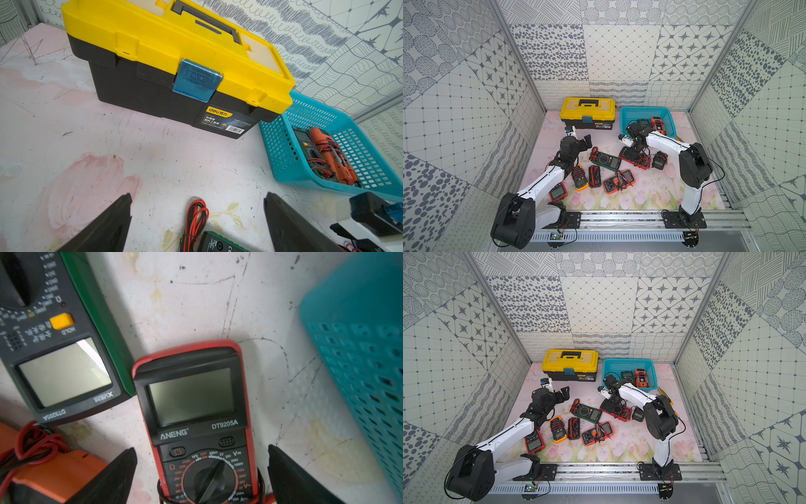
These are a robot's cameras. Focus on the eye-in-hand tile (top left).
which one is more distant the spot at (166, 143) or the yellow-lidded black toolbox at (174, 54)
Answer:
The spot at (166, 143)
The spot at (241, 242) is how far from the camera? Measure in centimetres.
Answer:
24.1 cm
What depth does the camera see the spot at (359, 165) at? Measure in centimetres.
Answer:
41.9 cm
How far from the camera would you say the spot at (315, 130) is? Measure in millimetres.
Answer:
464 mm
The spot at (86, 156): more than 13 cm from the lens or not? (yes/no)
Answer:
Yes
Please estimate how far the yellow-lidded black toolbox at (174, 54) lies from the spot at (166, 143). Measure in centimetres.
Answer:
16.4 cm
